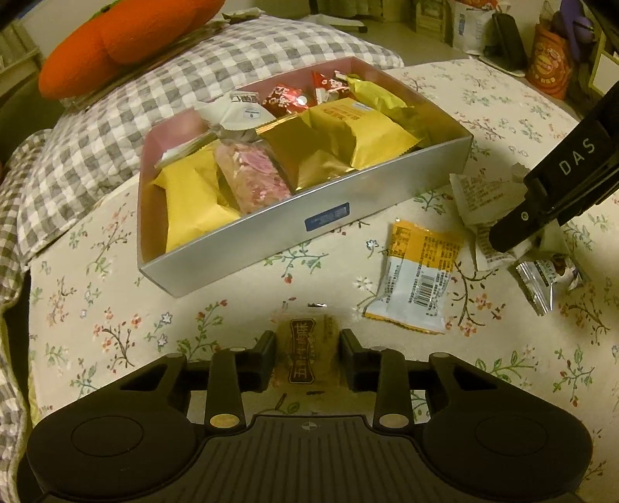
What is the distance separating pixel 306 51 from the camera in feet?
0.948

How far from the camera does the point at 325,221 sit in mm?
191

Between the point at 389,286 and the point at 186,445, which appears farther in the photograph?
the point at 389,286

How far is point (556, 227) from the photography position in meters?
0.138

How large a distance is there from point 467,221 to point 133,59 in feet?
1.490

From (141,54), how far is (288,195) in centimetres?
34.4

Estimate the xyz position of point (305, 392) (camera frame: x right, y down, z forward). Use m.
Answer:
(-0.003, 0.072, 0.154)

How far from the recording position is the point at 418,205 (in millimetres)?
203

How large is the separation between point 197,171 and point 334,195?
102 mm

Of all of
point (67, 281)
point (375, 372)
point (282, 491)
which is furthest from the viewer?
point (67, 281)

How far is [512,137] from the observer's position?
237 millimetres

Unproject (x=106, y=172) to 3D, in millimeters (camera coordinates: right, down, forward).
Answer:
(-232, -108, 256)

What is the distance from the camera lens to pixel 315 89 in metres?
0.259

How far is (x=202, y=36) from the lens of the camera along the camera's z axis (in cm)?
33.9

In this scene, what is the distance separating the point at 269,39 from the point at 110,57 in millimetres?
227

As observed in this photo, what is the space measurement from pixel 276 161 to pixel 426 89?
0.809 ft

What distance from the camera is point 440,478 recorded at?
4.0cm

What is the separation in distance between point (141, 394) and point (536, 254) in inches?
8.86

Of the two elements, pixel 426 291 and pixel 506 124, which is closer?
pixel 426 291

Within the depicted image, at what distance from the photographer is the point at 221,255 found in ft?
0.588

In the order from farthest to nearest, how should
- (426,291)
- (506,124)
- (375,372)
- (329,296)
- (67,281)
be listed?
1. (506,124)
2. (67,281)
3. (329,296)
4. (426,291)
5. (375,372)

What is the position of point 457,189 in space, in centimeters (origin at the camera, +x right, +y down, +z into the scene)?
(10.4, -5.5, 18.2)

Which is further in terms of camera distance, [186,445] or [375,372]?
[375,372]
